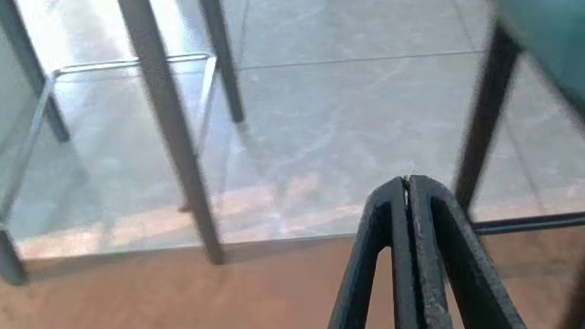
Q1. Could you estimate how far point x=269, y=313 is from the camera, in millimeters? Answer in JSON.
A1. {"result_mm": 942}

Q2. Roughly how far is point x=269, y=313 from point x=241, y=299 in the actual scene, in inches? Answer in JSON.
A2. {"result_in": 2.3}

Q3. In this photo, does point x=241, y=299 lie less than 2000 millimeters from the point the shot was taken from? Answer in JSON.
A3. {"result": true}

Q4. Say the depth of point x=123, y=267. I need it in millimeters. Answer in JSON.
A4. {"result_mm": 1059}

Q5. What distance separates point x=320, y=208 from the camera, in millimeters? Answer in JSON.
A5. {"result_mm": 1114}

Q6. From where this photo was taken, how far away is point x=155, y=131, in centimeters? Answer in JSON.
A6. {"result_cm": 135.9}

